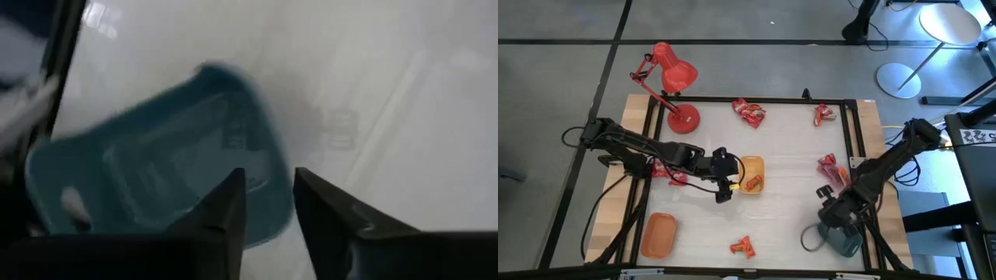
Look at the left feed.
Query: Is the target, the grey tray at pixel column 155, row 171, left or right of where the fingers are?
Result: left
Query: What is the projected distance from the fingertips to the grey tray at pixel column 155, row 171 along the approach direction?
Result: 9.2 cm
